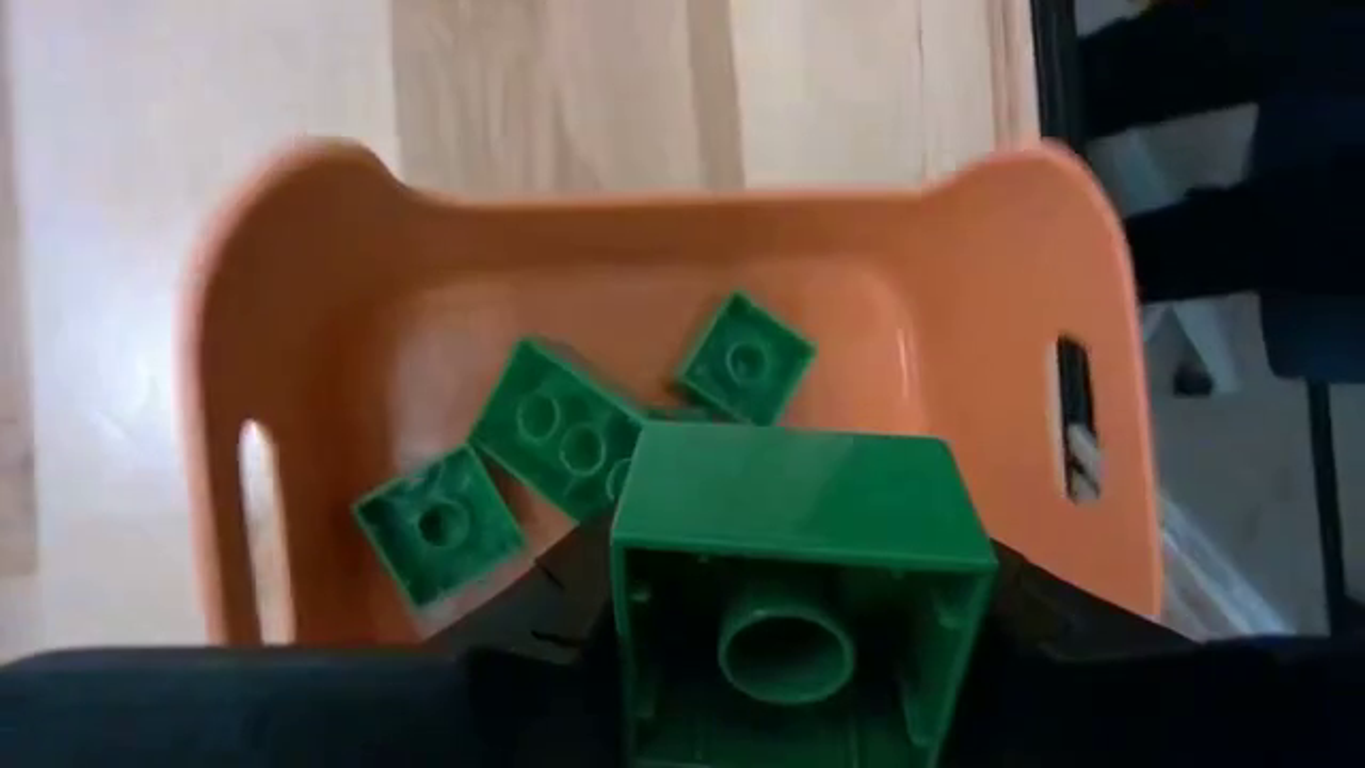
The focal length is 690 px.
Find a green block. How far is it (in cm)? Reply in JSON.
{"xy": [779, 534], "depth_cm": 6.4}
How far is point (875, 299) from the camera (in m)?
0.233
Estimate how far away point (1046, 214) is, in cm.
17.7
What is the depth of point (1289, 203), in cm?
63.0
